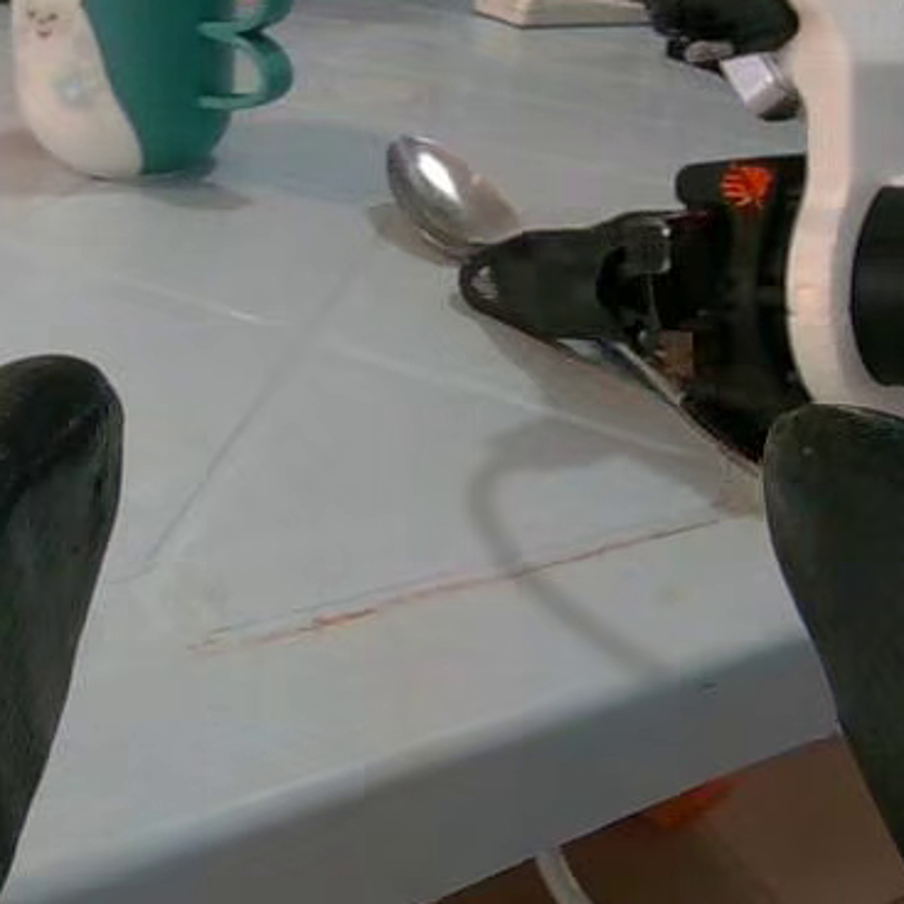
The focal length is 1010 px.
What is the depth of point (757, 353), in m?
0.231
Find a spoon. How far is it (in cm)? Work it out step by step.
Pixel: (449, 203)
Endpoints: (415, 227), (472, 170)
Size in pixels = √((472 − 415)² + (227 − 170)²) = 81 px
Physical size ≈ 2.9 cm
Distance from the camera = focal length × physical size ÷ size in pixels = 1010 × 2.9 ÷ 81 = 36.2 cm
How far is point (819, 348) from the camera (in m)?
0.214
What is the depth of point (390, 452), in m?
0.233
